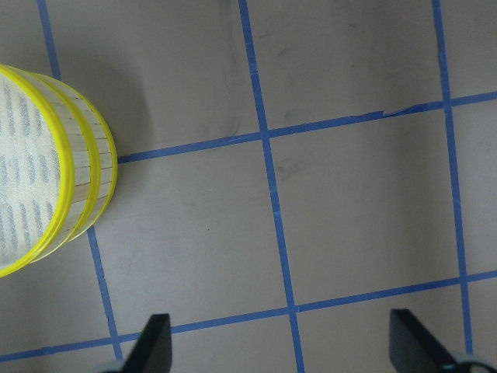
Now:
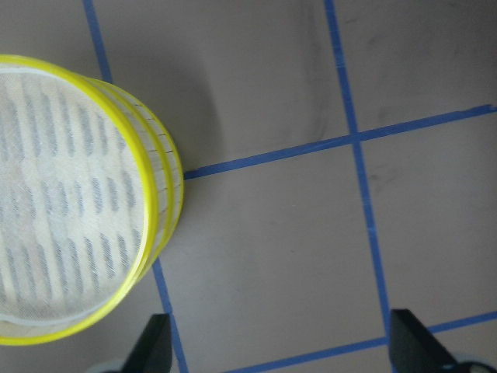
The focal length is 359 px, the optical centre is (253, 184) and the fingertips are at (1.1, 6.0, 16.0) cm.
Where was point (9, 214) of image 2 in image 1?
out of view
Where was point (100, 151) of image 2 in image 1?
[35, 133]
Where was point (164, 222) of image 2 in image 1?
[85, 194]
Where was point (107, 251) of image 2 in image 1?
[37, 214]
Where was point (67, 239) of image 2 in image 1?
[6, 203]
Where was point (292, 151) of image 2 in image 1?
[211, 143]
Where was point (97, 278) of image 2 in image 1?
[28, 236]
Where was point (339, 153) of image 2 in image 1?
[251, 147]
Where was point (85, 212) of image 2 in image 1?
[21, 182]
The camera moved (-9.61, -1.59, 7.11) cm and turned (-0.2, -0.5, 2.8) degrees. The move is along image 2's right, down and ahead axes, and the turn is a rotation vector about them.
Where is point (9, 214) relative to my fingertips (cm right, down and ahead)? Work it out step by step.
In image 1: out of view, so can't triangulate
Estimated depth ≈ 30.5 cm
Right of the camera = (x - centre x) · depth / focal length = (9 - 253) · 30.5 / 359 = -20.7 cm
Down from the camera = (y - centre y) · depth / focal length = (214 - 184) · 30.5 / 359 = 2.5 cm
Offset = (right, down, depth) - fingertips = (-20.7, 2.5, 30.5) - (1.1, 6.0, 16.0) = (-21.8, -3.5, 14.5) cm
Between the fingers? no
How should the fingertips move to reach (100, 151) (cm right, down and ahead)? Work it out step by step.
In image 1: (35, 133)
Lens distortion: small
Without the rotation = (35, 133) rotated by (0.2, 0.5, -2.8) degrees = (37, 143)
Disparity in x = 37 - 100 = -63 px
Pixels from centre = 37 - 253 = -216 px
Depth = (focal length · move right - pixels from centre · move ahead) / disparity = (359 · (-9.61) - (-216) · 7.11) / (-63) = (-3449.99 - (-1535.76)) / (-63) = -1914.23 / (-63) = 30.4 cm
Right of the camera = (x - centre x) · depth / focal length = (100 - 253) · 30.4 / 359 = -13.0 cm
Down from the camera = (y - centre y) · depth / focal length = (151 - 184) · 30.4 / 359 = -2.8 cm
Offset = (right, down, depth) - fingertips = (-13.0, -2.8, 30.4) - (1.1, 6.0, 16.0) = (-14.1, -8.8, 14.4) cm
Between the fingers? no
